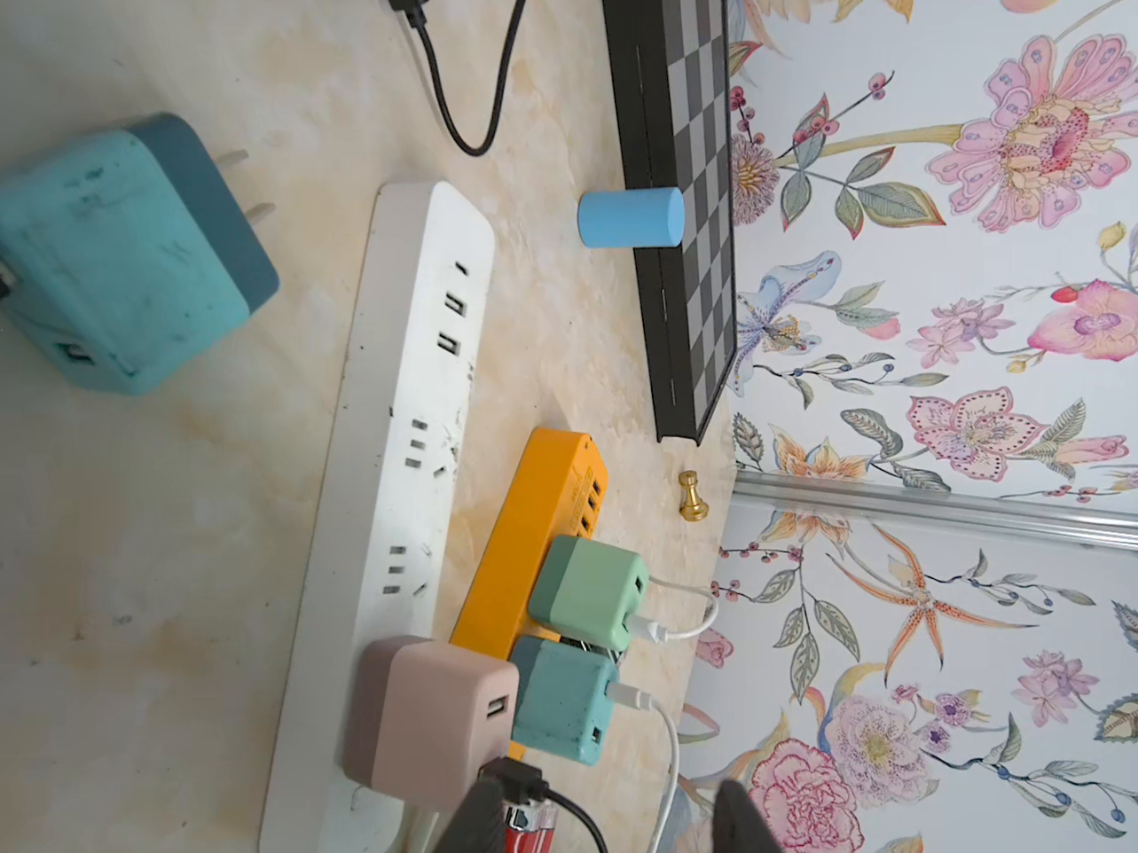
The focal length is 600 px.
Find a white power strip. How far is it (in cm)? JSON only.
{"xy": [384, 511], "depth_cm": 19.7}
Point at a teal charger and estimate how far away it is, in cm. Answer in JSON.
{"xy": [118, 230], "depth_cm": 11.9}
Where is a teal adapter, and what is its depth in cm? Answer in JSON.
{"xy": [561, 718], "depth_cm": 24.7}
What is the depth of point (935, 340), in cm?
67.2
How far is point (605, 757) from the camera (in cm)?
49.6
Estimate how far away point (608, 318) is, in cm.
41.0
